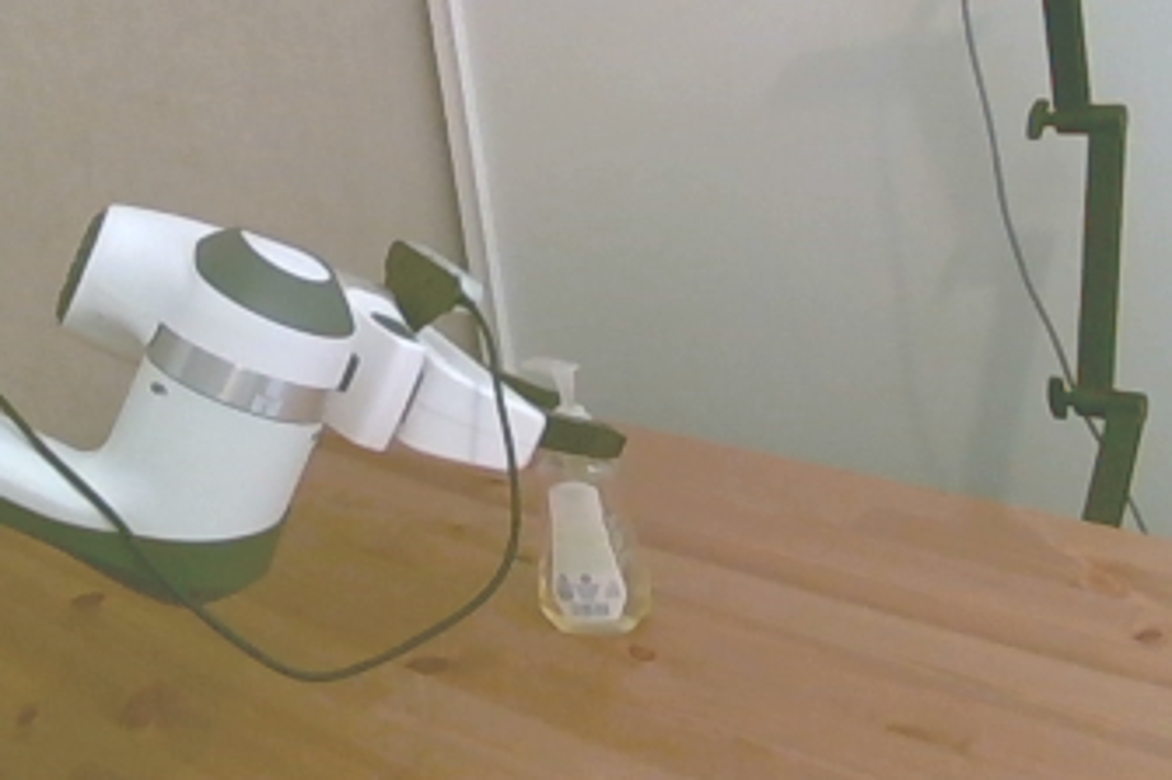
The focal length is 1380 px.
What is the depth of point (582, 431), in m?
0.867
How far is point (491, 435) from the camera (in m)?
0.760
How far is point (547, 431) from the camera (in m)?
0.850
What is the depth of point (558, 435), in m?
0.856
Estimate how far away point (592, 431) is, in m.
0.872
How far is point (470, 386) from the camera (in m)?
0.753
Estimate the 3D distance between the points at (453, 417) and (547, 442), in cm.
11.7
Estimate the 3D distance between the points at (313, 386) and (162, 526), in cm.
9.3
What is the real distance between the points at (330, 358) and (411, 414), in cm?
9.8
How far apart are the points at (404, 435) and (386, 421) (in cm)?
1.8
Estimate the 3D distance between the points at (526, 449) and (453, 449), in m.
0.043
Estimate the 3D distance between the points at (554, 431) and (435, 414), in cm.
12.3
